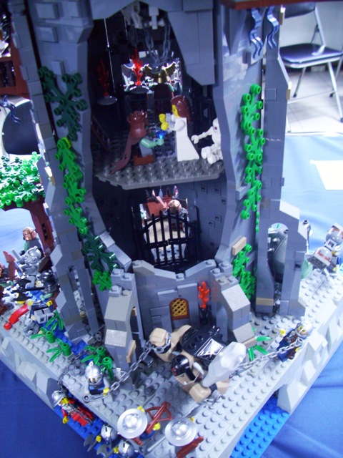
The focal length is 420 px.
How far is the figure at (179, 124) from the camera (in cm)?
30.5
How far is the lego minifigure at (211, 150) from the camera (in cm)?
30.2
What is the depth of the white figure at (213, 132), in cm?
30.2
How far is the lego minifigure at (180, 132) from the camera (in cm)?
30.5
